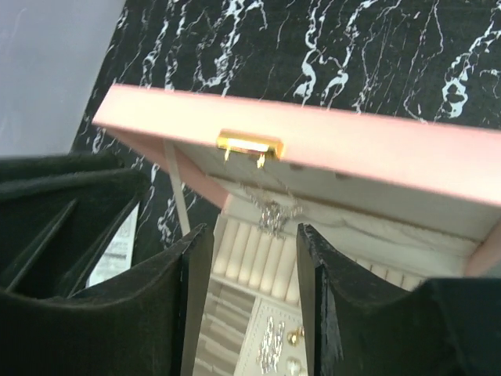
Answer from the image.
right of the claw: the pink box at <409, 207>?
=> yes
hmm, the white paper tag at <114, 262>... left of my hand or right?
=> left
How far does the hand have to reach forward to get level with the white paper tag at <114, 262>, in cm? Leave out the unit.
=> 15.7
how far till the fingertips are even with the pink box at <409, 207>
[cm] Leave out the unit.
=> 4.2
